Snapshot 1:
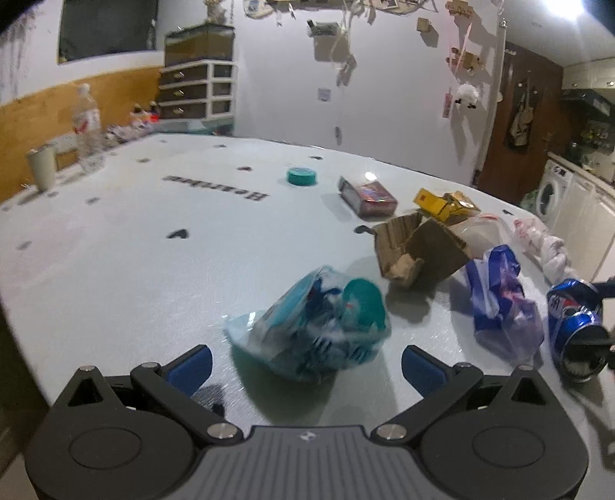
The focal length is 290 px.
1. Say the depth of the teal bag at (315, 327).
144 mm
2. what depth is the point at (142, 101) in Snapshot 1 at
1185 mm
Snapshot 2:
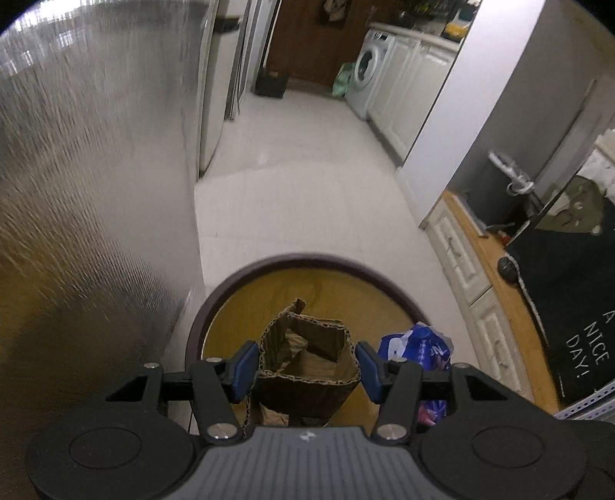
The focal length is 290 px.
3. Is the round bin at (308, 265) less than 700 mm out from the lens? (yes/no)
yes
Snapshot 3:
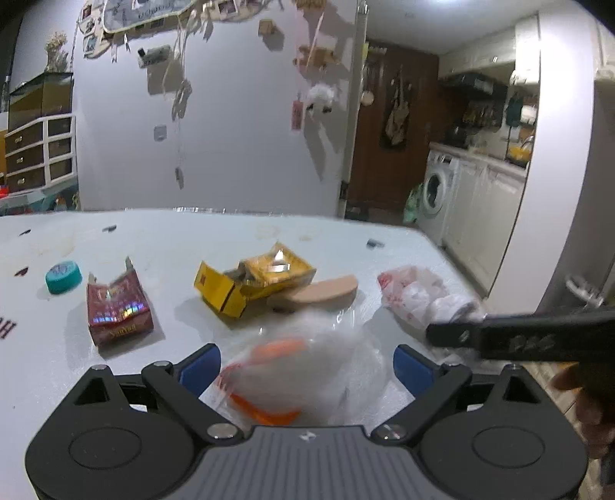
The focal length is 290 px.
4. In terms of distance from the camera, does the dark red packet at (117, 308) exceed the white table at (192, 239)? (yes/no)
no
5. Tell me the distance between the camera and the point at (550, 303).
1037 mm
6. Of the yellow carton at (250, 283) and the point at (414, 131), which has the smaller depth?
the yellow carton at (250, 283)
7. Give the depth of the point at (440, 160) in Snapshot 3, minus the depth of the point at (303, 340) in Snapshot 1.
2111 mm
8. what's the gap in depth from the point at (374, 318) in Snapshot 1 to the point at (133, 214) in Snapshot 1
208 mm
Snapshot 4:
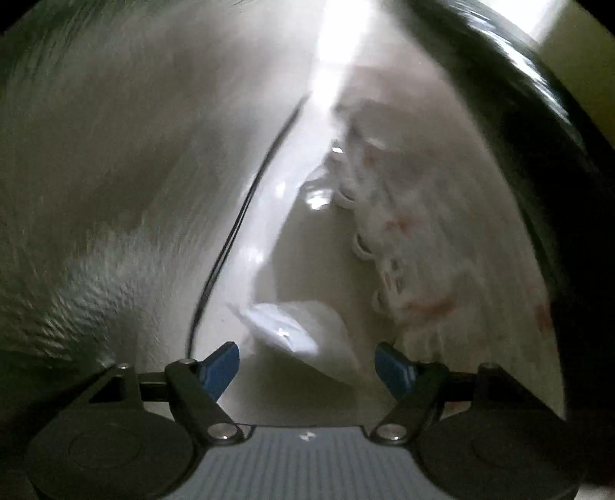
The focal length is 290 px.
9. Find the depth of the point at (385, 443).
57 mm
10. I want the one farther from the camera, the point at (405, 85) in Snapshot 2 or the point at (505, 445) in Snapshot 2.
the point at (405, 85) in Snapshot 2
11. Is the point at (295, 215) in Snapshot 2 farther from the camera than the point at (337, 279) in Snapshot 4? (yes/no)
yes
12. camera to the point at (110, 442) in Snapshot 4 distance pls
47 mm
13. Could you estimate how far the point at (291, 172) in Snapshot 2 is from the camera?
1337 mm
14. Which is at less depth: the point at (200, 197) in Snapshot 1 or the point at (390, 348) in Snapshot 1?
the point at (390, 348) in Snapshot 1
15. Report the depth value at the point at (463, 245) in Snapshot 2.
1042 mm
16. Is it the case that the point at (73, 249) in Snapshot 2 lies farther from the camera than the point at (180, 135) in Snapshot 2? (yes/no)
no
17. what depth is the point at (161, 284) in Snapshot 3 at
274 mm
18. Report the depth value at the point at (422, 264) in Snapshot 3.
358 mm
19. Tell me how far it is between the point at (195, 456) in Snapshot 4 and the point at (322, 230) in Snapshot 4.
285 mm
